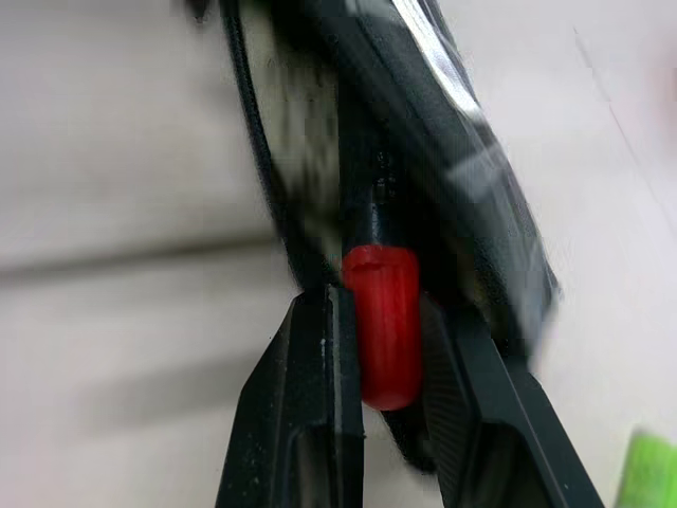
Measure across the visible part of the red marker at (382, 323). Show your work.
True size ≈ 3.3 cm
Edge pixels: (379, 245), (387, 410)
Size in the image = √((387 − 379)² + (410 − 245)²) = 165 px
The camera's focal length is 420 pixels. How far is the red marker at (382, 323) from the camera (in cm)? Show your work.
Depth = focal length × true size ÷ size in the image = 420 × 3.3 ÷ 165 = 8.4 cm
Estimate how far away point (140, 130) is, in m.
0.13
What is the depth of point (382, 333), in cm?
8.1
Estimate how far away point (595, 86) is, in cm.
26.3
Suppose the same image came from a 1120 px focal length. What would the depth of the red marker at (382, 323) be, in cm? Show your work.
Depth = focal length × true size ÷ size in the image = 1120 × 3.3 ÷ 165 = 22.4 cm
